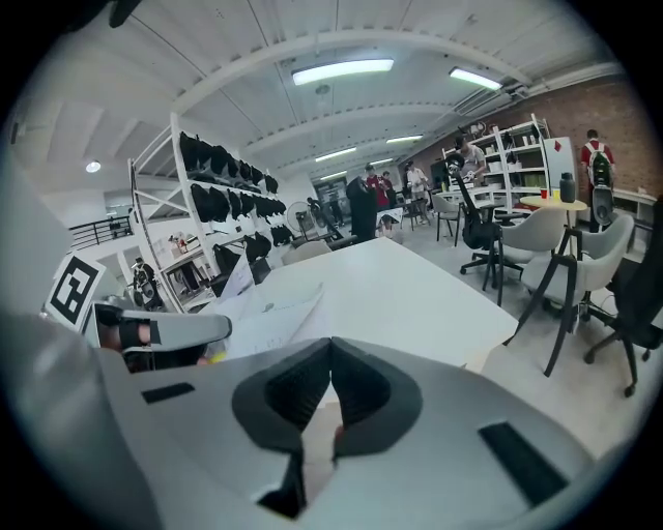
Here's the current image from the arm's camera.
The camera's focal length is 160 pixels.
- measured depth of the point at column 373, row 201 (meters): 1.02
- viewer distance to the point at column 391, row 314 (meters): 0.23
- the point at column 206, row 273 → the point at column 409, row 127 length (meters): 6.54
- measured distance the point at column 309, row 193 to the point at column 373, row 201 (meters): 3.75
